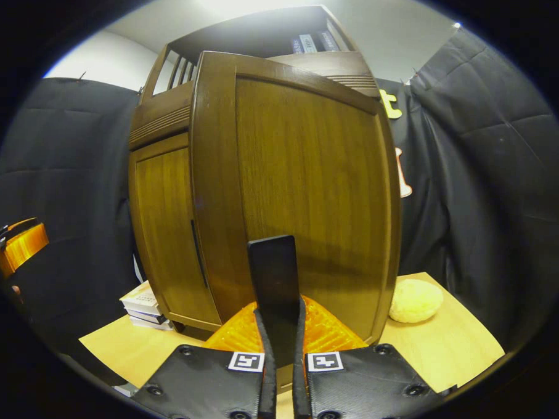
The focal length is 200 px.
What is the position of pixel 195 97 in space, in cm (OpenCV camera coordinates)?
(-6.9, -10.4, 12.5)

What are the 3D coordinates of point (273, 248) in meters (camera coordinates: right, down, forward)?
(-0.004, 0.030, 0.132)

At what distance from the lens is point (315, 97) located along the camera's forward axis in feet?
0.608

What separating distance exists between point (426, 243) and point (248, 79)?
1152mm

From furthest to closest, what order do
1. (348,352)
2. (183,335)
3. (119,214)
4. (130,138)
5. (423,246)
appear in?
(423,246) → (119,214) → (183,335) → (130,138) → (348,352)

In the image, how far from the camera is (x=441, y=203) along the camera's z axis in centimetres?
76.1

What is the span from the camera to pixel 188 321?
384 mm

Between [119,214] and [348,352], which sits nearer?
[348,352]

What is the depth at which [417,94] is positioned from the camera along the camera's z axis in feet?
2.578

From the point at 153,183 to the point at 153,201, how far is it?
4.3 centimetres

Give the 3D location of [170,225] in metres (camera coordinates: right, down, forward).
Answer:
(-0.218, 0.034, 0.350)

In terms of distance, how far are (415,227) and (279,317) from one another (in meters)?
1.060

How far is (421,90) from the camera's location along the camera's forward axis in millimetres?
726

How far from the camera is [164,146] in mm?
327

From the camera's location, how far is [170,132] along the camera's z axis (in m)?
0.319

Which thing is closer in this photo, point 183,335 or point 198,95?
point 198,95

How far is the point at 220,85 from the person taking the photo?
0.436 feet

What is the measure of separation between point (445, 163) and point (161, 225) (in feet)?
3.876

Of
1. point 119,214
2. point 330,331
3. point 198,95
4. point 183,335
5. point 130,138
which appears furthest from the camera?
point 119,214

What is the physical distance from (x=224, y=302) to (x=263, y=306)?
0.152ft

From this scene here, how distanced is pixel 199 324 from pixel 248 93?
1.696 feet

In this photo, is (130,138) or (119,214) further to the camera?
(119,214)

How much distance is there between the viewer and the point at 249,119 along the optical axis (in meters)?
0.156
